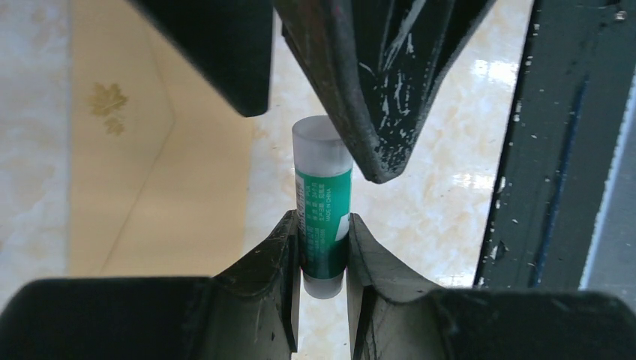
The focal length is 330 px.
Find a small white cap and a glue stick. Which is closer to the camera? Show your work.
Small white cap: at (323, 289), depth ~ 12.8 cm
Glue stick: at (323, 161), depth ~ 9.6 cm
Compare the depths: 9.6 < 12.8
Closer: glue stick
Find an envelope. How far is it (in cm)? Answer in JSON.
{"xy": [162, 139], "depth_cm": 21.2}
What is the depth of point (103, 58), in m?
0.197
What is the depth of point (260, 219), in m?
0.240
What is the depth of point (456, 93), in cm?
26.0
